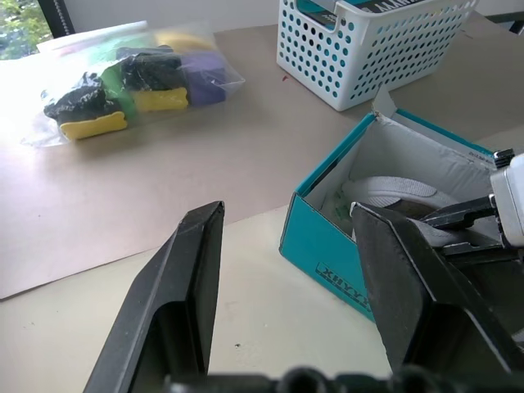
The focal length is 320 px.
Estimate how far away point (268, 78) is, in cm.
49.9
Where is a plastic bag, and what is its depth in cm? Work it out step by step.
Pixel: (119, 77)
Endpoints: (40, 98), (222, 55)
Size in the image = √((222 - 40)² + (98 - 55)²) = 187 px
Physical size ≈ 22.8 cm
Distance from the camera = focal length · physical size / size in the image = 320 · 22.8 / 187 = 39.0 cm
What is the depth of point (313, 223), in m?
0.23
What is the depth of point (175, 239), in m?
0.07
